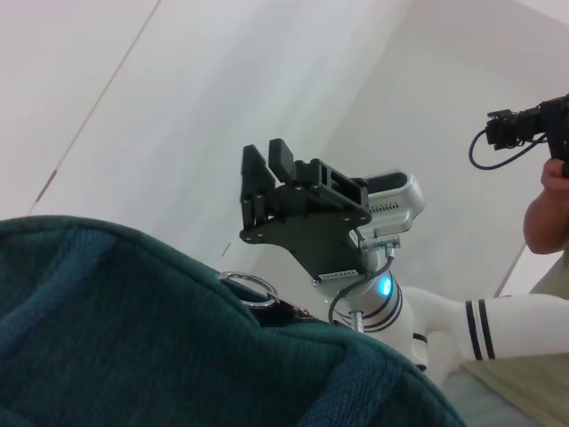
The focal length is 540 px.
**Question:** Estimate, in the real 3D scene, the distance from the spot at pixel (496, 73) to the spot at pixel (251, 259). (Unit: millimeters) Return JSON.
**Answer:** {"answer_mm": 936}

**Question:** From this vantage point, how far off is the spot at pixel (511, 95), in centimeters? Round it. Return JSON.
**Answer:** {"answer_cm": 166}

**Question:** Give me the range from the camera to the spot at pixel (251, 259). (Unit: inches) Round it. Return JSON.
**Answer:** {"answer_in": 60}

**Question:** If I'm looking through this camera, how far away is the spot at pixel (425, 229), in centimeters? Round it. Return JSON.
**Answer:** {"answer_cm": 166}

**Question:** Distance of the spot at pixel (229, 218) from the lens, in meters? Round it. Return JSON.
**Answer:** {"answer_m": 1.21}

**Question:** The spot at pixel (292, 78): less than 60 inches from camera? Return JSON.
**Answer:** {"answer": true}

